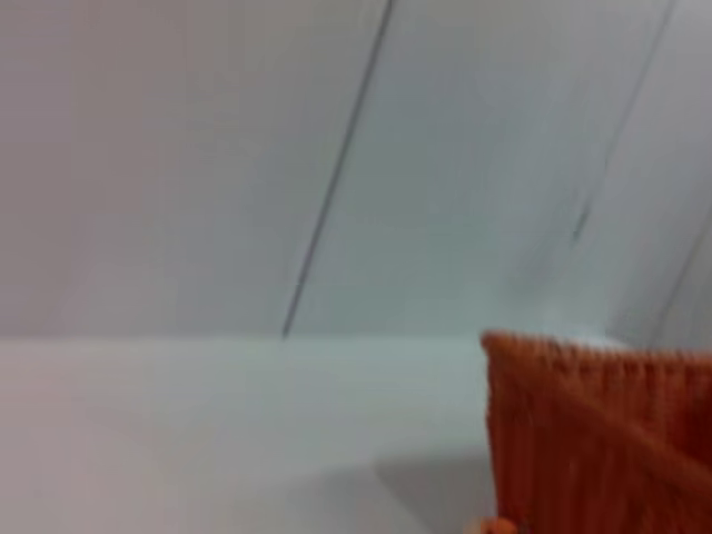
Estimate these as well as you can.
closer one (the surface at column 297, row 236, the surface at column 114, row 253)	the surface at column 114, row 253
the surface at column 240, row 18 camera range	42.8 cm
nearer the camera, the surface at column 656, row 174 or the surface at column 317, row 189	the surface at column 317, row 189
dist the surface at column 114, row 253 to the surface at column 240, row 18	17.0 cm
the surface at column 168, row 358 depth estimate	46.8 cm
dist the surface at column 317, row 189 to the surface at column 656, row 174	49.6 cm
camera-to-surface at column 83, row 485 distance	32.2 cm
